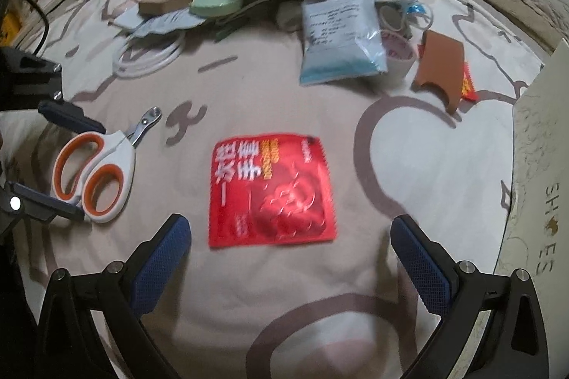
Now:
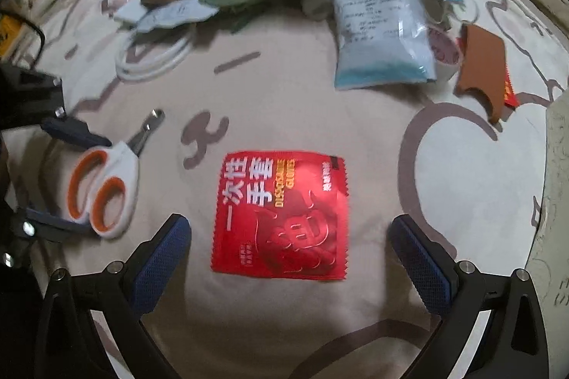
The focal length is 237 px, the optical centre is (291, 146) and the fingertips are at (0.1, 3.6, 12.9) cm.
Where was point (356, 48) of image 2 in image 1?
[318, 50]
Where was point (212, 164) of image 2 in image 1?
[194, 142]
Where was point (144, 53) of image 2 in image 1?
[138, 55]
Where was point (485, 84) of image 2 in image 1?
[441, 80]
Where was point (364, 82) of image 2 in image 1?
[324, 78]
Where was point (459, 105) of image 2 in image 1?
[415, 98]
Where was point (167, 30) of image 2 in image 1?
[159, 36]
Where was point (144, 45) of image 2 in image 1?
[138, 49]
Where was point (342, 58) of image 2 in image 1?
[305, 59]
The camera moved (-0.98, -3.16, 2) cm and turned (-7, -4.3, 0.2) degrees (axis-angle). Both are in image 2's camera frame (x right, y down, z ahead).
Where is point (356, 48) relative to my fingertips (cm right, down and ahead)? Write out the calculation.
Match in image 1: (318, 50)
Lens distortion: small
With the camera's turn undone = (318, 50) rotated by (7, 4.3, -0.2) degrees = (338, 13)
Parallax in y = 13 - 48 = -35 px
Pixels from centre = 13 - 146 = -133 px
Depth = (focal length · move down - pixels from centre · move ahead) / parallax = (237 · (-3.16) - (-133) · 2) / (-35) = (-748.92 - (-266)) / (-35) = -482.92 / (-35) = 13.8 cm
Right of the camera ≈ 4.2 cm
Down from the camera ≈ -6.3 cm
From the fingertips = (right, down, depth) - fingertips = (4.2, -6.3, 13.8) - (0.1, 3.6, 12.9) = (4.1, -9.9, 0.9) cm
Is that point where the fingertips would close? no
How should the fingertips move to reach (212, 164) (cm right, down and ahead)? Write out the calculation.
Match in image 1: (194, 142)
Lens distortion: small
With the camera's turn undone = (194, 142) rotated by (7, 4.3, -0.2) degrees = (213, 114)
Parallax in y = 114 - 164 = -50 px
Pixels from centre = 114 - 146 = -32 px
Depth = (focal length · move down - pixels from centre · move ahead) / parallax = (237 · (-3.16) - (-32) · 2) / (-50) = (-748.92 - (-64)) / (-50) = -684.92 / (-50) = 13.7 cm
Right of the camera ≈ -4.8 cm
Down from the camera ≈ 1.1 cm
From the fingertips = (right, down, depth) - fingertips = (-4.8, 1.1, 13.7) - (0.1, 3.6, 12.9) = (-4.9, -2.5, 0.8) cm
Is that point where the fingertips would close? no
